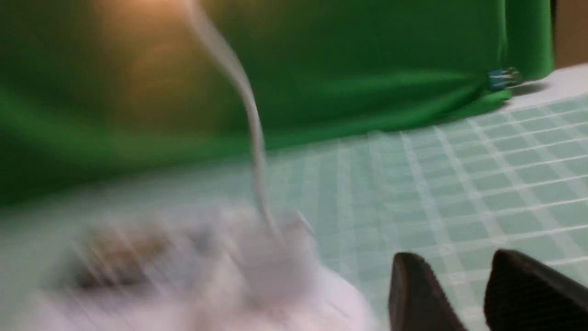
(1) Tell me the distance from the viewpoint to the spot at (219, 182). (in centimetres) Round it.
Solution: About 66 centimetres.
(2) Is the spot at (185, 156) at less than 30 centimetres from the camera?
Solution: No
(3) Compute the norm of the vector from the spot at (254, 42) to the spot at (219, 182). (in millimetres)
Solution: Best guess: 221 millimetres.
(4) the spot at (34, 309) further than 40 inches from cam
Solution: No
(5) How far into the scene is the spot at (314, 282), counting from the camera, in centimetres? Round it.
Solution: Looks like 35 centimetres.
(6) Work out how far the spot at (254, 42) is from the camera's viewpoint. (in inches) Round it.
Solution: Depth: 24 inches.
